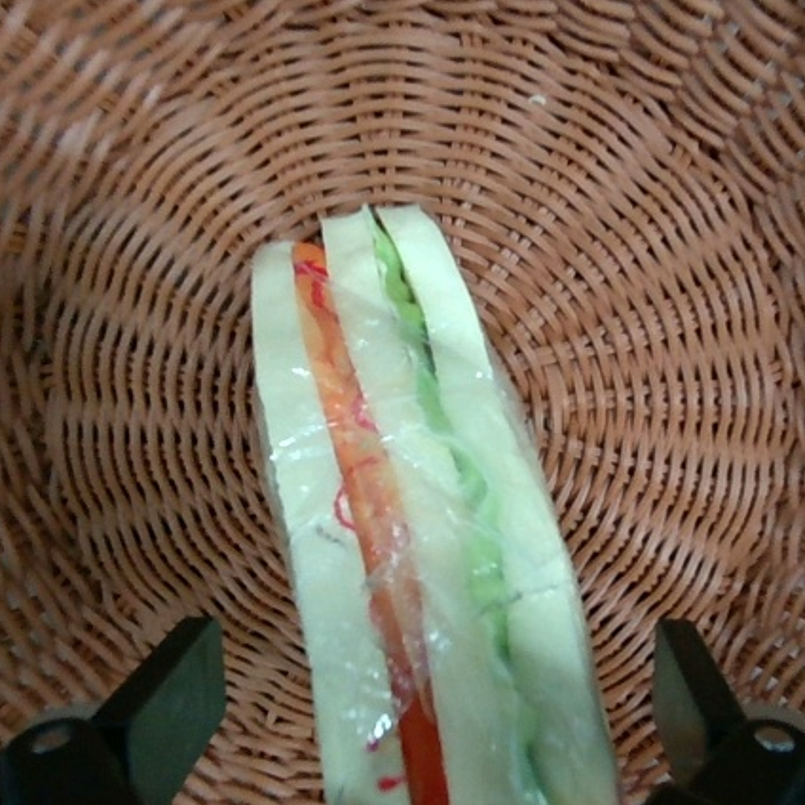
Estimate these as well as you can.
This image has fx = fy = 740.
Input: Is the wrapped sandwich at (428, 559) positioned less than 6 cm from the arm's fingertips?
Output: yep
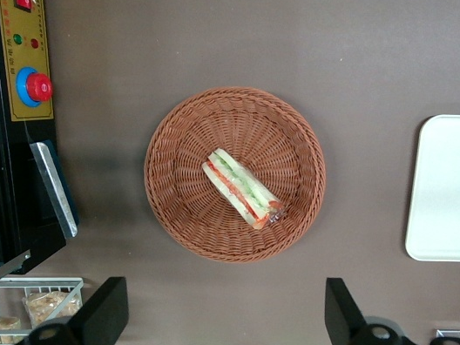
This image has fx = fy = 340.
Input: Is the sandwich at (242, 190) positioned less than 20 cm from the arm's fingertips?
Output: nope
